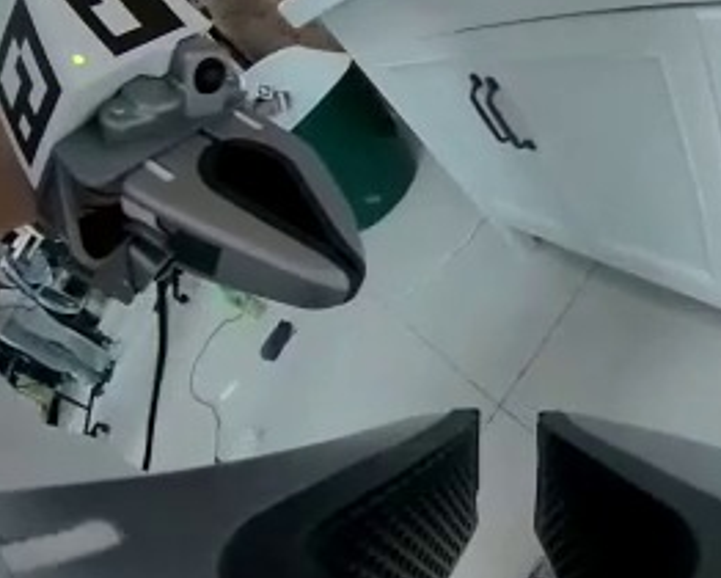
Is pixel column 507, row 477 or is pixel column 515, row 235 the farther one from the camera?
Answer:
Pixel column 515, row 235
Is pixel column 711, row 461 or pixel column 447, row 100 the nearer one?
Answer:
Pixel column 711, row 461
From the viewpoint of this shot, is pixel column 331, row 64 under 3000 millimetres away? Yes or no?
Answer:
Yes
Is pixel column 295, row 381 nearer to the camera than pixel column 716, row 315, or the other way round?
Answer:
Pixel column 716, row 315
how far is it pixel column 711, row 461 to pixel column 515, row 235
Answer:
986 millimetres
